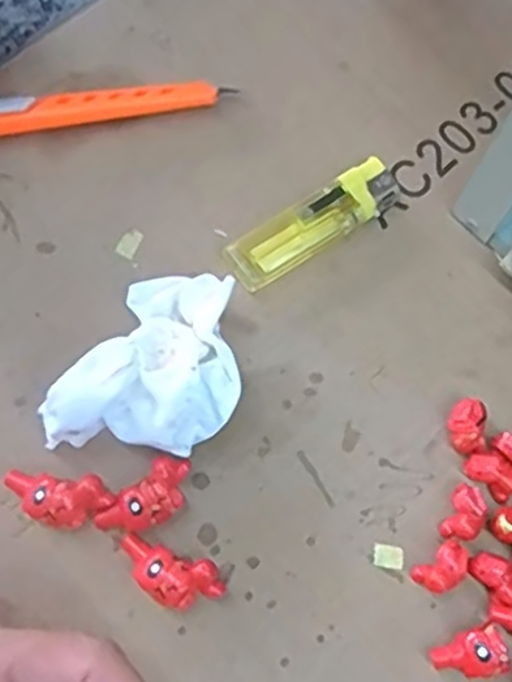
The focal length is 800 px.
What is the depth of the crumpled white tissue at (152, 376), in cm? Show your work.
Endpoints: (46, 393), (241, 393)
Physical span ≈ 7.3 cm
Span in pixels = 241 − 46 = 195 px
Depth = focal length × physical span ÷ span in pixels = 800 × 7.3 ÷ 195 = 29.9 cm
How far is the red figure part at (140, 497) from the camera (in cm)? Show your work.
Endpoints: (110, 529), (184, 459)
Physical span ≈ 3.7 cm
Span in pixels = √((184 − 110)² + (529 − 459)²) = 102 px
Depth = focal length × physical span ÷ span in pixels = 800 × 3.7 ÷ 102 = 29.0 cm
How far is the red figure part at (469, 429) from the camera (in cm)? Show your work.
Endpoints: (467, 397), (467, 455)
Physical span ≈ 2.3 cm
Span in pixels = 455 − 397 = 58 px
Depth = focal length × physical span ÷ span in pixels = 800 × 2.3 ÷ 58 = 31.7 cm
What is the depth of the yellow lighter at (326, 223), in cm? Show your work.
Endpoints: (234, 272), (395, 181)
Physical span ≈ 7.8 cm
Span in pixels = √((395 − 234)² + (272 − 181)²) = 185 px
Depth = focal length × physical span ÷ span in pixels = 800 × 7.8 ÷ 185 = 33.7 cm
